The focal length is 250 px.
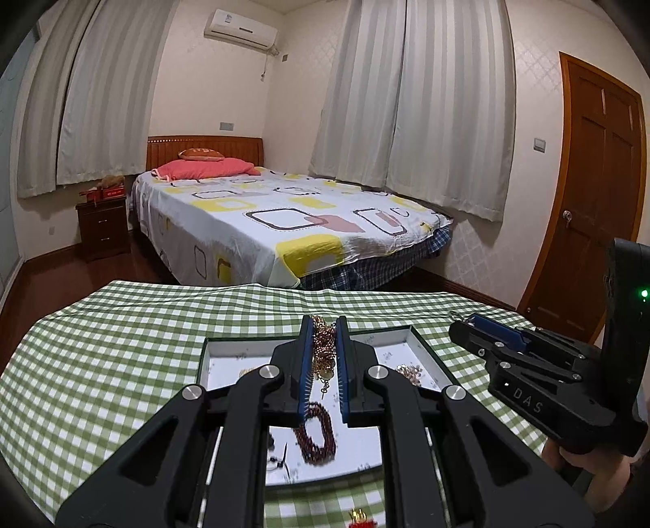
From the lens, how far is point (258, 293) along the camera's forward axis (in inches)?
20.08

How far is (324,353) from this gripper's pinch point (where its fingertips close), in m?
0.014

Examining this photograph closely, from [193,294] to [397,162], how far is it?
167.8 cm

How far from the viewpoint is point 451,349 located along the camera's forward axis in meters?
0.399

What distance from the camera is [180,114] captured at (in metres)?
1.829

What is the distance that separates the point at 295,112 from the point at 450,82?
5.313 ft

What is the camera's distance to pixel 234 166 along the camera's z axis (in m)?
2.005

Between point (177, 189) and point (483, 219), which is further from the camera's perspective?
point (483, 219)

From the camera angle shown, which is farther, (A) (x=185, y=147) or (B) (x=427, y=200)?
(A) (x=185, y=147)

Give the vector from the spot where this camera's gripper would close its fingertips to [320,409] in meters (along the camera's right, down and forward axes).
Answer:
(-0.005, 0.140, 0.133)

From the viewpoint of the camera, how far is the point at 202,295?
457mm

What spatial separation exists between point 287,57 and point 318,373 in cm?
318.7

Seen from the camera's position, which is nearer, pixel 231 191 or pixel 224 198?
pixel 224 198

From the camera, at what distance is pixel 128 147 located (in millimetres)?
1494

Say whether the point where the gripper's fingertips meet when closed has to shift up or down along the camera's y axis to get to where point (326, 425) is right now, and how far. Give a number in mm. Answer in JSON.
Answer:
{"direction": "down", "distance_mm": 151}

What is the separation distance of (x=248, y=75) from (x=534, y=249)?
318.8cm

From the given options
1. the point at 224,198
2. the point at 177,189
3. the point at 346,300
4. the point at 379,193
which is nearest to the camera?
the point at 346,300

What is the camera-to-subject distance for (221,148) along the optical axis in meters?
2.290

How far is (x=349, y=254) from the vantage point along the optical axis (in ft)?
2.394

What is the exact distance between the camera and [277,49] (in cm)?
216.2

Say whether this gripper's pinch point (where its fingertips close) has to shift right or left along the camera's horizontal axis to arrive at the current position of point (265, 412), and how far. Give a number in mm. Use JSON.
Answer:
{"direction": "left", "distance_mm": 17}

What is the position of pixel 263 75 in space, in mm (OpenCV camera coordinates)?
(-732, -2214, 2290)

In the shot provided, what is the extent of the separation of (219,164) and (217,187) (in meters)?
0.783

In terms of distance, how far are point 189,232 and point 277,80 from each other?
8.215 feet

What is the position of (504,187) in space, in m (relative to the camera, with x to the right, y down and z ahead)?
(1.156, -0.482, 1.260)

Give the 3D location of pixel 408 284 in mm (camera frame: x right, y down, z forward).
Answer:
(578, 152, 1675)

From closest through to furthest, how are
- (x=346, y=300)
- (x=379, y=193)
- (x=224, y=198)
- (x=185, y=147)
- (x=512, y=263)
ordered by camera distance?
(x=346, y=300), (x=224, y=198), (x=512, y=263), (x=379, y=193), (x=185, y=147)
